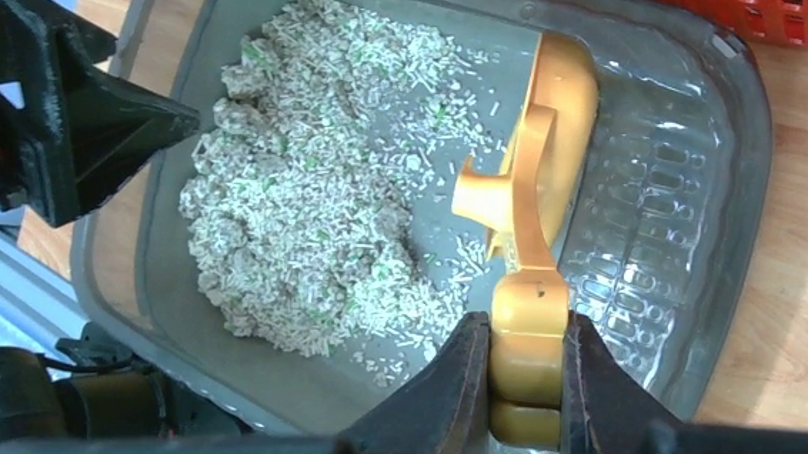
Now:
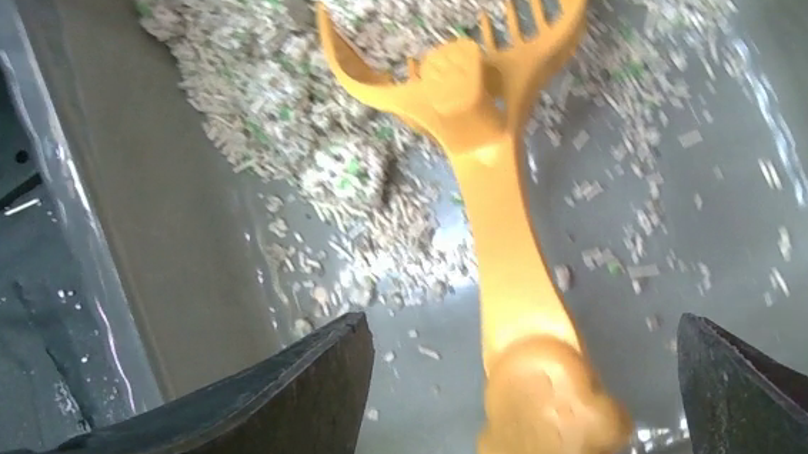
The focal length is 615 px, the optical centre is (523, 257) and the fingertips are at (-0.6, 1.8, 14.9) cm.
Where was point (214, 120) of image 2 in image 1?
[301, 346]
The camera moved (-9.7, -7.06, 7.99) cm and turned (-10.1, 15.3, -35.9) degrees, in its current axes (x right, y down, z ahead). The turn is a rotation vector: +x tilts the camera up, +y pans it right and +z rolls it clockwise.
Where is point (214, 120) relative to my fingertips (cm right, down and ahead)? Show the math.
Same point in image 1: (301, 346)
Lens distortion: small
Corrected for the turn = (301, 346) rotated by (10.1, -15.3, 35.9) degrees = (120, 22)
Parallax in y = 22 - 120 = -98 px
Pixels from centre = 22 - 257 = -235 px
Depth = (focal length * move down - pixels from centre * move ahead) / parallax = (615 * (-7.06) - (-235) * 7.99) / (-98) = (-4341.9 - (-1877.65)) / (-98) = -2464.25 / (-98) = 25.1 cm
Right of the camera = (x - centre x) * depth / focal length = (214 - 523) * 25.1 / 615 = -12.6 cm
Down from the camera = (y - centre y) * depth / focal length = (120 - 257) * 25.1 / 615 = -5.6 cm
Offset = (right, down, depth) - fingertips = (-12.6, -5.6, 25.1) - (-0.6, 1.8, 14.9) = (-12.0, -7.4, 10.2) cm
If I closed now, would that point be between the fingertips? no
